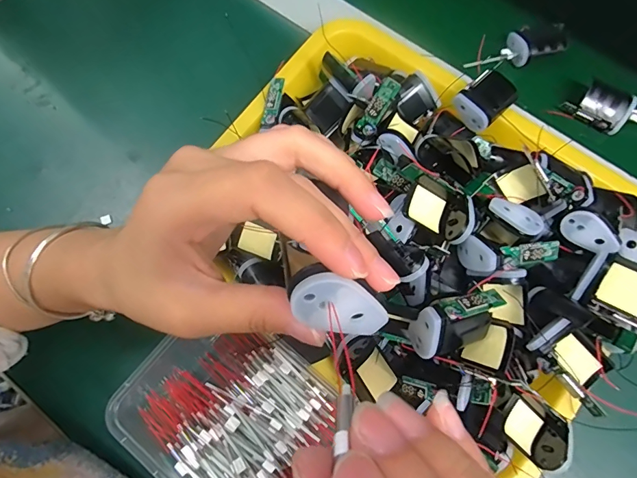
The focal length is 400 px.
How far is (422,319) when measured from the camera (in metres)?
0.22

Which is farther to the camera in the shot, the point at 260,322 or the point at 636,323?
the point at 636,323

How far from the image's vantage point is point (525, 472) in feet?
0.86

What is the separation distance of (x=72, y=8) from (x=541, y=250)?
1.586 feet

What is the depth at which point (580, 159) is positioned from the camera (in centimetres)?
31.6

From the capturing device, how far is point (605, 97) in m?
0.35

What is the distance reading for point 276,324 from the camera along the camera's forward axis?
0.14m

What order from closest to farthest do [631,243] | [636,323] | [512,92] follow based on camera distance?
1. [636,323]
2. [631,243]
3. [512,92]

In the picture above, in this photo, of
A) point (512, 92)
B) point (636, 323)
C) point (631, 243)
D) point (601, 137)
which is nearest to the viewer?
point (636, 323)

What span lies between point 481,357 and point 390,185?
0.413 ft

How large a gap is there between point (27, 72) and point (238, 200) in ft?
1.33

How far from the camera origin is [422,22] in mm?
510

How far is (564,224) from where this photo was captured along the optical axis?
26.0cm

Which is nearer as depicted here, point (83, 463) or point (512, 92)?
point (83, 463)

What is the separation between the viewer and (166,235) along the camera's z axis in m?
0.13

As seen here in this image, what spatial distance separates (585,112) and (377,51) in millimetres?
196

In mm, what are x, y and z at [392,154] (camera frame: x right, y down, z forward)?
(56, -64, 304)

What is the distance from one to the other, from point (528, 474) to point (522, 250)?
0.493 feet

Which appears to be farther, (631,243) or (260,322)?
(631,243)

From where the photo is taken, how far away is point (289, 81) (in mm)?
340

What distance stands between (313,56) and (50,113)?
255 mm

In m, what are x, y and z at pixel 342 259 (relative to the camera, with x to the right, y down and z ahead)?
(0.007, 0.006, 0.117)

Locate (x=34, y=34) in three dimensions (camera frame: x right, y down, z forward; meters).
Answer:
(-0.284, -0.204, 0.398)
